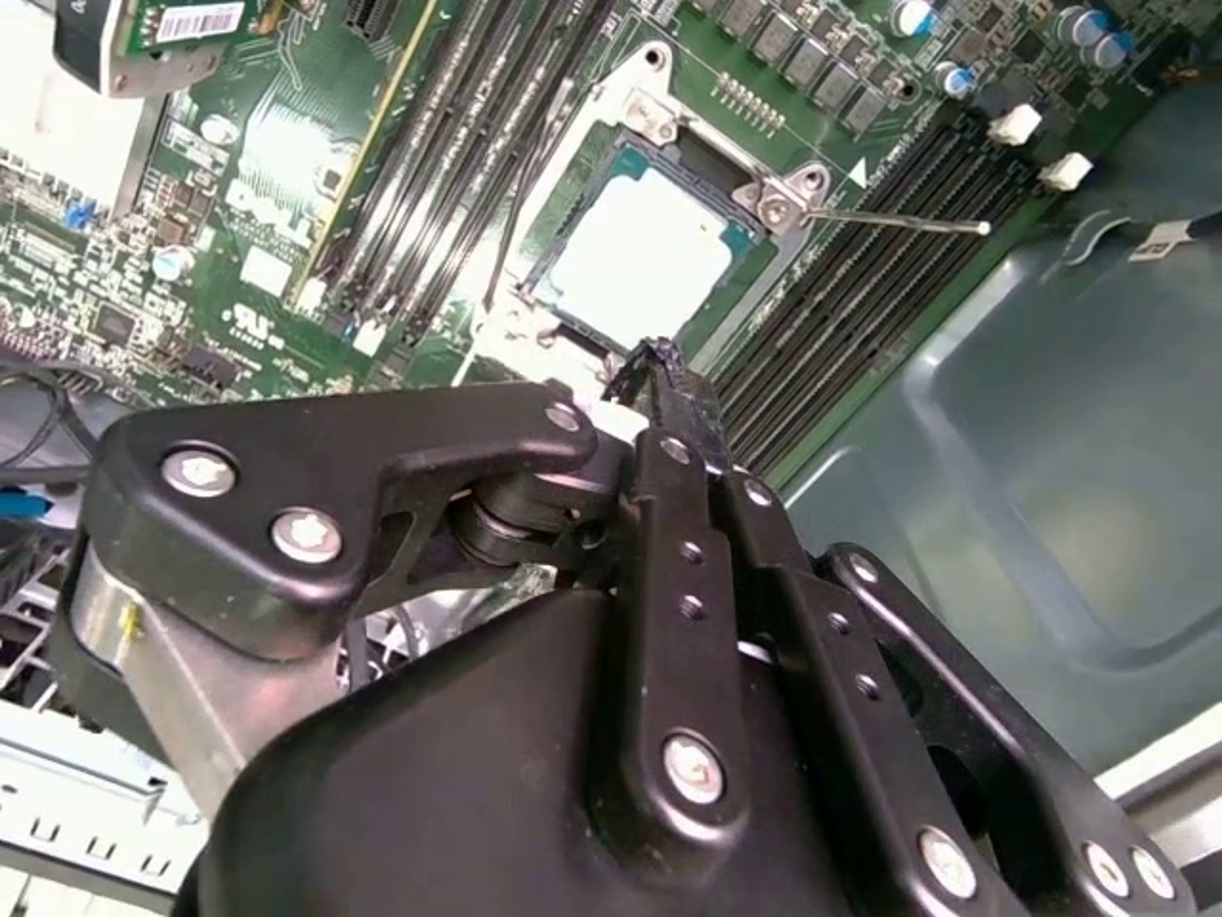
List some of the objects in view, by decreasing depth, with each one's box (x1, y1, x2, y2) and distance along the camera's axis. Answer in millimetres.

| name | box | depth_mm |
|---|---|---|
| black memory slot | [714, 118, 1035, 472] | 240 |
| green expansion card | [0, 0, 1216, 476] | 207 |

